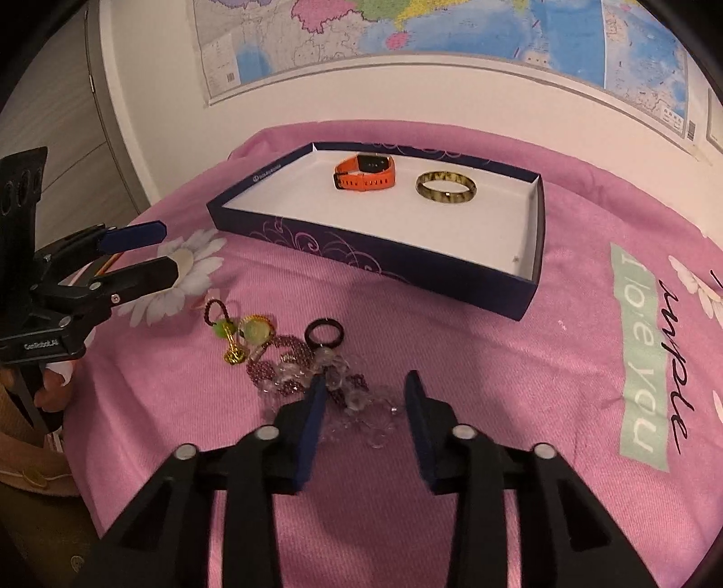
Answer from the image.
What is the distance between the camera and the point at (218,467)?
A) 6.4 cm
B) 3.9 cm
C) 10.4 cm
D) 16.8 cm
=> A) 6.4 cm
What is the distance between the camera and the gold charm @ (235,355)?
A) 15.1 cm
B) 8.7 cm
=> A) 15.1 cm
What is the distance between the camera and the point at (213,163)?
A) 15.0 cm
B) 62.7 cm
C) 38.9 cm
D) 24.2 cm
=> B) 62.7 cm
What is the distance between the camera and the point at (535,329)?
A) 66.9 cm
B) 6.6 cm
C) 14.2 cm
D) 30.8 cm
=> C) 14.2 cm
